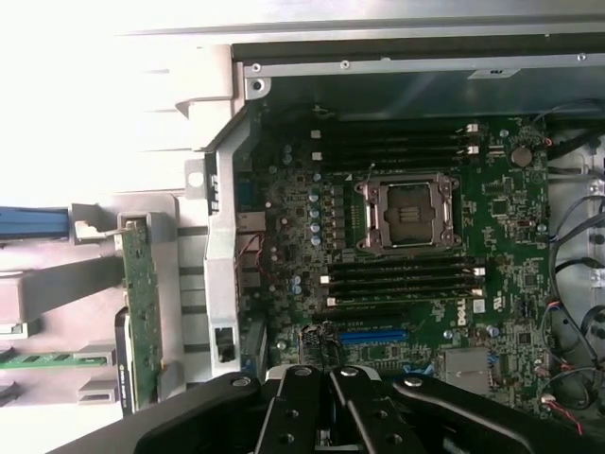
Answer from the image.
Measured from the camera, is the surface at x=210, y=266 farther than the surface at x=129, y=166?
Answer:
no
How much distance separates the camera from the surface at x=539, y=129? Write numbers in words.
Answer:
three hundred sixty-two millimetres
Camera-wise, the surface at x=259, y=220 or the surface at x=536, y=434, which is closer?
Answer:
the surface at x=536, y=434
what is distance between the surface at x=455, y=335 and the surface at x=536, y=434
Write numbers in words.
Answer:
three hundred fourteen millimetres
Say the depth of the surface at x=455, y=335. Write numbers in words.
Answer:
three hundred sixty-eight millimetres
